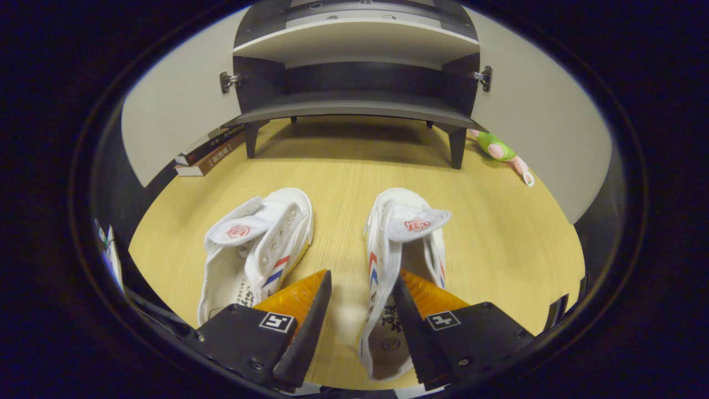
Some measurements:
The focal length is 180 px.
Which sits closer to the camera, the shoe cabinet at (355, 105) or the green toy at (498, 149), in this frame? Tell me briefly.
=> The shoe cabinet is closer to the camera.
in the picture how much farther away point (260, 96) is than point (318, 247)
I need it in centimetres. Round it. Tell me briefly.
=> Point (260, 96) is farther by 11 cm.
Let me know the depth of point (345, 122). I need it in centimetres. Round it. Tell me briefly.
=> 51 cm.
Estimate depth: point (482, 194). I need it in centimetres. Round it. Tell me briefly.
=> About 27 cm from the camera.
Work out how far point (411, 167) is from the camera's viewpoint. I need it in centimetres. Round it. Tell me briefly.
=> The camera is 33 cm from point (411, 167).
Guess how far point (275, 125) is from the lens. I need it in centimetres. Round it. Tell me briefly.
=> 52 cm from the camera.
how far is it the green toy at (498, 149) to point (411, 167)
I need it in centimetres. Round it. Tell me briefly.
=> Around 25 cm, point to point.
